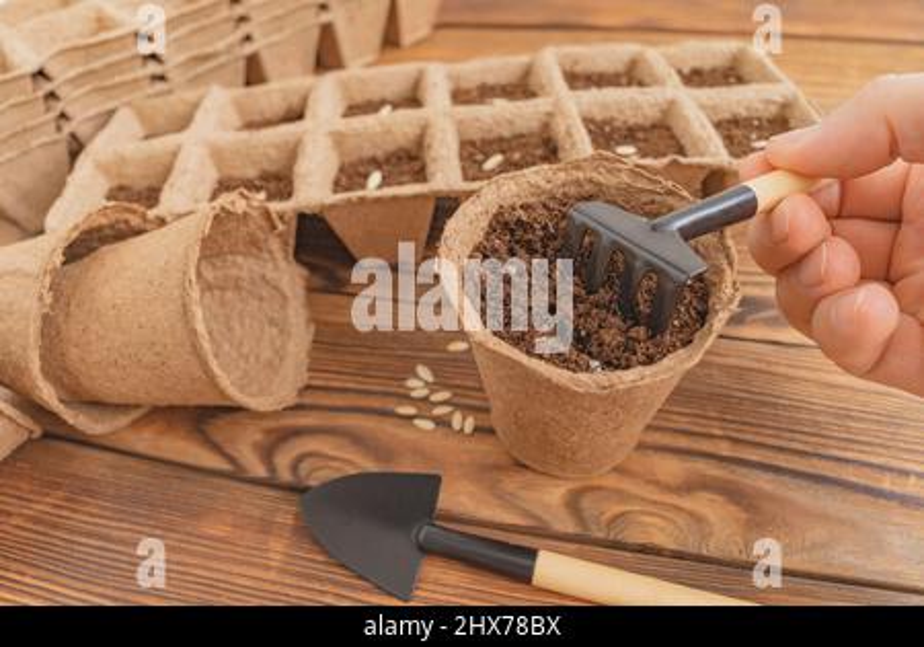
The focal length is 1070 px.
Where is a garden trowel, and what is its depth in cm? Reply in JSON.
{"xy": [409, 535], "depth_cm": 32.7}
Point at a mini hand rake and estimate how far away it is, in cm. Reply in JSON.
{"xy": [668, 239], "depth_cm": 29.9}
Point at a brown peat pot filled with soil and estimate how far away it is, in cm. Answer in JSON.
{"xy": [604, 339], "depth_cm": 30.8}
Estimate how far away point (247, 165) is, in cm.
42.3
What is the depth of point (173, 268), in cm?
32.6
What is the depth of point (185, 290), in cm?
32.1
